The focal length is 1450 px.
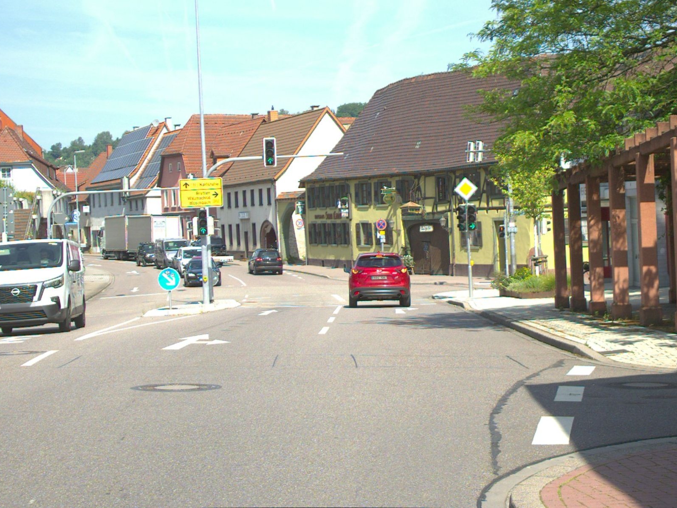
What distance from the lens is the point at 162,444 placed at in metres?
10.2

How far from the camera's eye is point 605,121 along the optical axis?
84.3 ft

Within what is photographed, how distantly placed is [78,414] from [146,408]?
2.04 ft

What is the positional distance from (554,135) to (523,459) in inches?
581

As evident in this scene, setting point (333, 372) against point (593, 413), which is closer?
point (593, 413)

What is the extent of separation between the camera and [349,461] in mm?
9483

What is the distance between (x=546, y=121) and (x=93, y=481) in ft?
57.4

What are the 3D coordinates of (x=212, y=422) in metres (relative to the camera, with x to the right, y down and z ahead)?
(-0.98, 1.30, 11.27)

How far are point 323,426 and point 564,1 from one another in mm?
14174

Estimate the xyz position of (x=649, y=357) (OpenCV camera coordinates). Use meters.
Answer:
(3.89, 1.29, 18.25)

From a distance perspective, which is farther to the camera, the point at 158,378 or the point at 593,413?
the point at 158,378

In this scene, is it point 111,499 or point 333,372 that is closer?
point 111,499

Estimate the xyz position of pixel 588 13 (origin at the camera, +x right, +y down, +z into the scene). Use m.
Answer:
(4.71, -4.51, 27.41)

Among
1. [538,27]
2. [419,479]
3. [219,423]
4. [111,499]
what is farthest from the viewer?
[538,27]

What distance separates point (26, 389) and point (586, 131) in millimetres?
14049

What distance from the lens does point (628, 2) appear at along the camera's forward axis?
89.1ft

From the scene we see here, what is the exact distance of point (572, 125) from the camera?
2415cm

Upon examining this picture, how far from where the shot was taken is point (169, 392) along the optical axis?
13521mm

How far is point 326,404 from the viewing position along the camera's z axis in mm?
12645

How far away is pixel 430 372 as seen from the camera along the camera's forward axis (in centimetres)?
1563

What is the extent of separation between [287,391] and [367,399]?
1.02 meters

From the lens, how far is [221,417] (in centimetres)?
1164

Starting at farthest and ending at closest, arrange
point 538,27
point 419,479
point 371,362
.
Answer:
1. point 538,27
2. point 371,362
3. point 419,479
